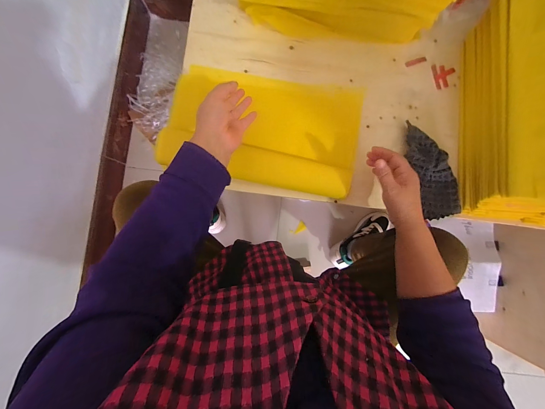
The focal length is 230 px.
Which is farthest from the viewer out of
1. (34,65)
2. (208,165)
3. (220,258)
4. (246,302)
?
(34,65)

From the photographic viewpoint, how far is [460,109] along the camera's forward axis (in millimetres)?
482

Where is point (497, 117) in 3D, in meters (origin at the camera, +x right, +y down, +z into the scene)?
(0.368, -0.141, 0.378)

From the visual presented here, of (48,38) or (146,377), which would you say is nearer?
(146,377)

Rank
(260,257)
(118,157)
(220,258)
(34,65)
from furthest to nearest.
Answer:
(118,157) > (34,65) > (220,258) > (260,257)

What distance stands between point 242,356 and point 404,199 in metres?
0.305

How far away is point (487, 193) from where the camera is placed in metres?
0.397

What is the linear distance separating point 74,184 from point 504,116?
1.000m

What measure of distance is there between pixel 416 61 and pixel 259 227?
0.662m

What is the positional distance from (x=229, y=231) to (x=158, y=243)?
1.926 feet

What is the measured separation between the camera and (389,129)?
1.531ft

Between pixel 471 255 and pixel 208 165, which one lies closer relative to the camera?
pixel 208 165

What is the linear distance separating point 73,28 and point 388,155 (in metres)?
0.848

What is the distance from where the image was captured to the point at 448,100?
0.471 meters

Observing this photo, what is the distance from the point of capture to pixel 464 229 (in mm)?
758

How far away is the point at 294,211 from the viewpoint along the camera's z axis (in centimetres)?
87.1

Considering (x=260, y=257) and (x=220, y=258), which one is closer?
(x=260, y=257)

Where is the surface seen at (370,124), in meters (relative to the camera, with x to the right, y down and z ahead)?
(0.200, -0.163, 0.473)

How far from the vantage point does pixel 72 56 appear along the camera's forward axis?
61.9 cm

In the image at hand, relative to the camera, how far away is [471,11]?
45.9 cm

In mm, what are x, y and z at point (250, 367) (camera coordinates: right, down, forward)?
(-19, 140, 198)

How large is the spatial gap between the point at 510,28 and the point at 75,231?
3.576ft

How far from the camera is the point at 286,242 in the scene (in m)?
0.874
